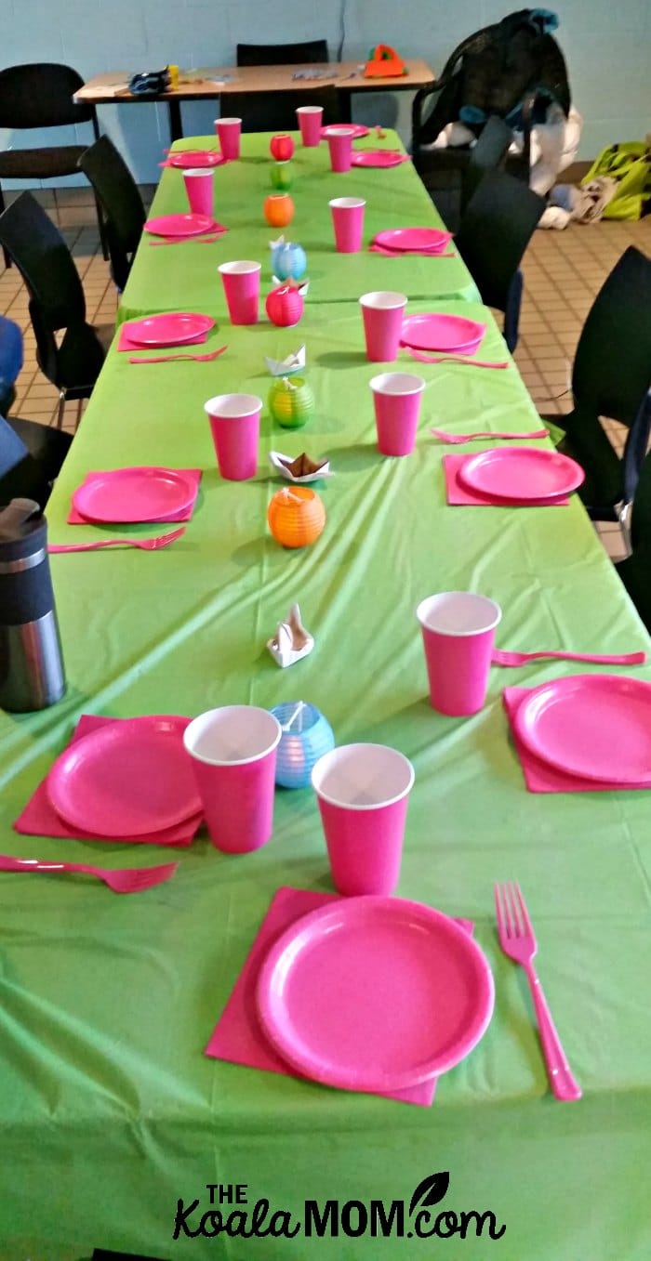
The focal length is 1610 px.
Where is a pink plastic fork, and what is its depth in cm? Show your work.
Location: (523, 954)
Endpoints: (502, 884), (568, 1101)
Span in the image = √((568 - 502)² + (1101 - 884)²) = 227 px
True span ≈ 16.9 cm
Depth = focal length × true span / span in the image = 1610 × 16.9 / 227 = 119.9 cm
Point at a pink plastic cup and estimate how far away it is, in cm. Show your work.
Location: (364, 815)
Endpoints: (361, 744), (366, 892)
Span in the image = √((366 - 361)² + (892 - 744)²) = 148 px
True span ≈ 11.3 cm
Depth = focal length × true span / span in the image = 1610 × 11.3 / 148 = 122.9 cm
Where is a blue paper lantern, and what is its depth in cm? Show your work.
Location: (300, 742)
Endpoints: (294, 787), (305, 702)
Span in the image = √((305 - 294)² + (787 - 702)²) = 86 px
True span ≈ 7.2 cm
Depth = focal length × true span / span in the image = 1610 × 7.2 / 86 = 134.8 cm
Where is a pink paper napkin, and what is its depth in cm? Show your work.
Location: (241, 1003)
Endpoints: (272, 899), (299, 1078)
Span in the image = √((299 - 272)² + (1078 - 899)²) = 181 px
True span ≈ 13.1 cm
Depth = focal length × true span / span in the image = 1610 × 13.1 / 181 = 116.5 cm
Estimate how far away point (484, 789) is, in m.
1.37
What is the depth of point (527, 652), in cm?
153.8
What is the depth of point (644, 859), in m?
1.28
